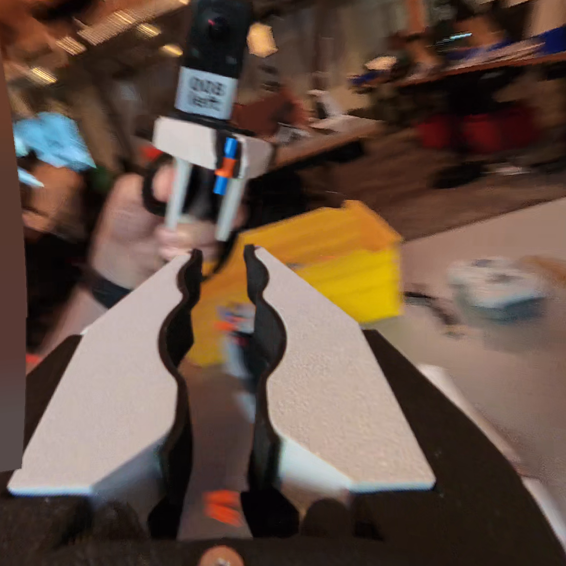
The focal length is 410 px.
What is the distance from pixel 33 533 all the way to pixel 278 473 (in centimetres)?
3.9

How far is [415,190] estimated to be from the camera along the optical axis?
336.3 centimetres

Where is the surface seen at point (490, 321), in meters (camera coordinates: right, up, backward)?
(0.213, -0.040, -0.473)

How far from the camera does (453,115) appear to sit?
140.62 inches

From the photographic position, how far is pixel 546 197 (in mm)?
2561

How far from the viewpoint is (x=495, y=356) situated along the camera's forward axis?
0.42m

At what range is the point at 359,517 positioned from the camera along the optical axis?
65 millimetres

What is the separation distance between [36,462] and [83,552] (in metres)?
0.02

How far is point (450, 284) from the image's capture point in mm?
563

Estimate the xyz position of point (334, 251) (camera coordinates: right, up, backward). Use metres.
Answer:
(0.076, 0.053, -0.693)

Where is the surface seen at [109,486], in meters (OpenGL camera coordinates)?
(-0.027, -0.032, -0.061)

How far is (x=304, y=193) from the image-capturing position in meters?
1.91

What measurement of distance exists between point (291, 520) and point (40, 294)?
2759mm

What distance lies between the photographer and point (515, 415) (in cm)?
35.7

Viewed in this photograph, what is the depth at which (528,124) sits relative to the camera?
3526 millimetres

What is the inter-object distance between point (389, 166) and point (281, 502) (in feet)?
14.18

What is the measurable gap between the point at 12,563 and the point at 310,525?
4.0 cm
